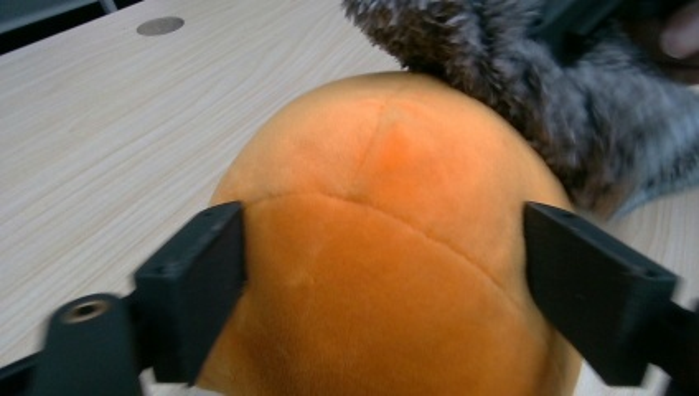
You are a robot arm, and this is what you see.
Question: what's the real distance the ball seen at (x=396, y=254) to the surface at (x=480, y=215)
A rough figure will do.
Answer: 2 cm

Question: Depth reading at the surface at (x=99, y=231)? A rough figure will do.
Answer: 20 cm

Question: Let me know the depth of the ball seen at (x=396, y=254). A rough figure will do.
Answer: 8 cm

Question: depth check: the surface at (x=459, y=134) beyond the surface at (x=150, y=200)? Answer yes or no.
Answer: no

